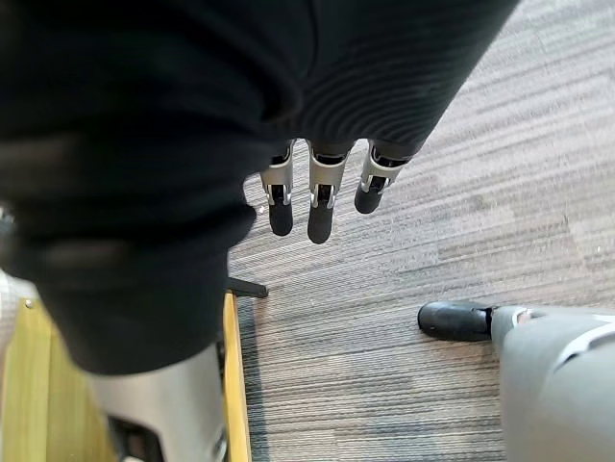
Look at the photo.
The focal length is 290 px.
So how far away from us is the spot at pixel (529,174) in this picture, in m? 0.501 m
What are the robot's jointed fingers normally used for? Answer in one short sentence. They are used for gripping and handling objects.
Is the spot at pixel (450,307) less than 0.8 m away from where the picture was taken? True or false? True
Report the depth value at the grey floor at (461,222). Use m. 0.525 m
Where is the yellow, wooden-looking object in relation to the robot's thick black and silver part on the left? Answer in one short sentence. The yellow, wooden-looking object is behind the black and silver part, showing on both sides of it.
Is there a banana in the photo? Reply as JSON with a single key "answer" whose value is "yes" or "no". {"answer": "no"}
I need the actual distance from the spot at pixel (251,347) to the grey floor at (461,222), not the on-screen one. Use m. 0.490 m
